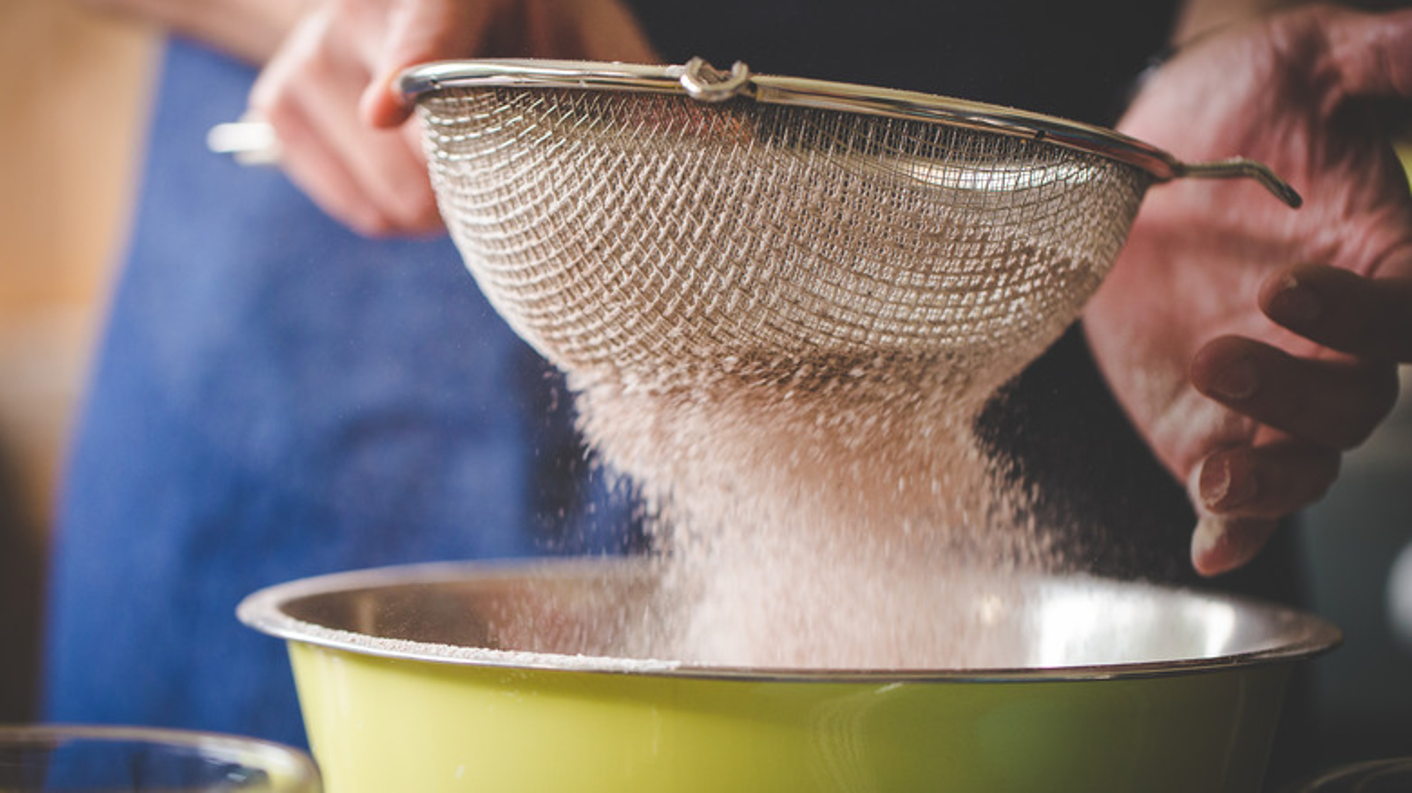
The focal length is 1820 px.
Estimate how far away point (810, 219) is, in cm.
44.2
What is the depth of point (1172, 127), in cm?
58.2
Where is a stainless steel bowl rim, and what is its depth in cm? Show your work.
Location: (335, 640)
Opposite edges: (236, 612), (1331, 649)
Size in pixels = √((1331 − 236)² + (649 − 612)²) = 1096 px
Real size ≈ 26.0 cm
Distance from the camera = focal length × real size ÷ size in pixels = 1820 × 26.0 ÷ 1096 = 43.2 cm
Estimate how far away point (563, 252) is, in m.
0.460
